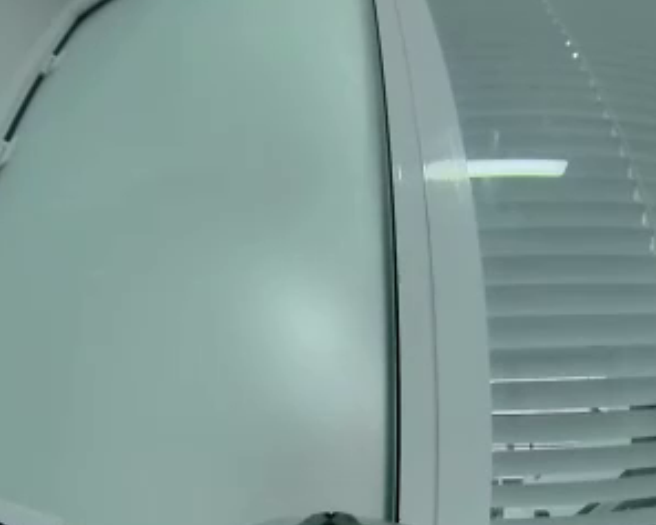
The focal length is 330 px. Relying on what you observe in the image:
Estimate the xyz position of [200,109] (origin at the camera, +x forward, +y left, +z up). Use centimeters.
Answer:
(40.5, 15.5, 19.5)

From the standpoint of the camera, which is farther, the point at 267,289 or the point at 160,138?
the point at 160,138

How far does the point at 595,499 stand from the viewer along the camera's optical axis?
13.8 cm

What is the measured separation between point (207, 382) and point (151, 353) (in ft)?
0.24

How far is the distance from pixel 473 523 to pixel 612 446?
0.10 metres

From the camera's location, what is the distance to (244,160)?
13.53 inches

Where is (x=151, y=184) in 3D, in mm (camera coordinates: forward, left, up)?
(378, 205, 98)

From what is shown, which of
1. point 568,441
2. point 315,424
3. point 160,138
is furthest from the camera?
point 160,138

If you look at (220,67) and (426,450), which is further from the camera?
(220,67)

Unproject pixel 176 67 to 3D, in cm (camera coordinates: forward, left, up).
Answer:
(47.3, 22.4, 30.3)

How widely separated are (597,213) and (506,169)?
0.243 feet

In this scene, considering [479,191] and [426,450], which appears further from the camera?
[479,191]

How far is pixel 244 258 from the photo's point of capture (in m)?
0.30

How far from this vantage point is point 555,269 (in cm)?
20.3

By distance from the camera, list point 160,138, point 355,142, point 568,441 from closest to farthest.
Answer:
point 568,441 → point 355,142 → point 160,138

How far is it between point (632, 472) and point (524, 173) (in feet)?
0.73

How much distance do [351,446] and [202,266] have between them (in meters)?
0.21

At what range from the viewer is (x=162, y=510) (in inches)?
8.92

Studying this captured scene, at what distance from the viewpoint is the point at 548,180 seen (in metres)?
0.23

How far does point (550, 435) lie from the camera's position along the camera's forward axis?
163mm

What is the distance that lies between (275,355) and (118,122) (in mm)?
455

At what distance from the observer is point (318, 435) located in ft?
0.72

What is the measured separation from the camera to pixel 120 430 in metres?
0.27
